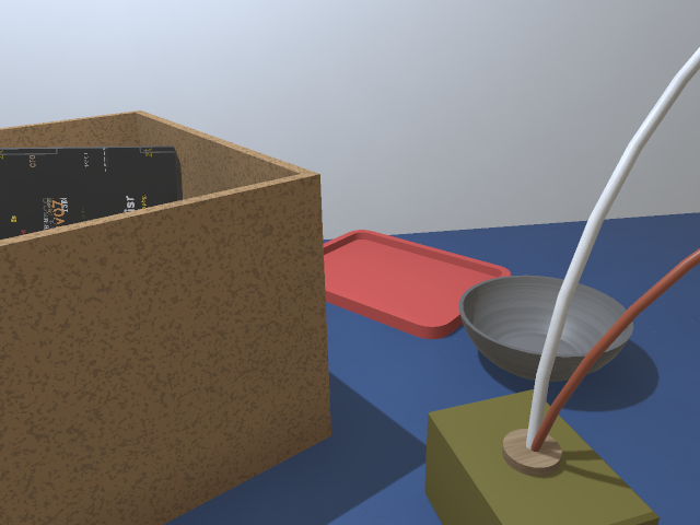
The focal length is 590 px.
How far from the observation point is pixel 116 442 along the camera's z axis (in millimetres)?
282

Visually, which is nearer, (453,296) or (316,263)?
(316,263)

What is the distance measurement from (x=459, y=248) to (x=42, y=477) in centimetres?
47.3

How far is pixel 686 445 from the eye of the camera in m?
0.361

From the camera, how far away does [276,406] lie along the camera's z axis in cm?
33.8

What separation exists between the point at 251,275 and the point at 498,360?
195 millimetres

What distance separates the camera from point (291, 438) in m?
0.354

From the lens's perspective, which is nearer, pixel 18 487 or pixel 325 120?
pixel 18 487

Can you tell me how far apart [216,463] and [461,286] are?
1.002 ft

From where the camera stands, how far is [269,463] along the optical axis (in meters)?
0.349

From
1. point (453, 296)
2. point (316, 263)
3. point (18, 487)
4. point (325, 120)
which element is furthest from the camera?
point (325, 120)

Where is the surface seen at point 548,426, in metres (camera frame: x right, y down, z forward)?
(0.087, 0.072, 0.260)

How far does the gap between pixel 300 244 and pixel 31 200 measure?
143 mm

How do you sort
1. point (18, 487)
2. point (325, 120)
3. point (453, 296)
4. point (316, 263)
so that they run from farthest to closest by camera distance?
point (325, 120)
point (453, 296)
point (316, 263)
point (18, 487)

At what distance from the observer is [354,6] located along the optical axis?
68.4cm

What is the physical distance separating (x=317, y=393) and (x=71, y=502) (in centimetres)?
14.0

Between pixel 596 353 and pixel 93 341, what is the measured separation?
21.2cm

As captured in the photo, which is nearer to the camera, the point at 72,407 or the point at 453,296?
the point at 72,407

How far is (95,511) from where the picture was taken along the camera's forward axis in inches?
11.28

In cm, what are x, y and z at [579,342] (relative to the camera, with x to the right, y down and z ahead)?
(17.5, 6.1, 45.4)

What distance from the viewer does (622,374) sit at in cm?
42.8

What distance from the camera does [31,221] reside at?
31.2 cm

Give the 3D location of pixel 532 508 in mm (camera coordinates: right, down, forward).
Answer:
(75, 102, 246)
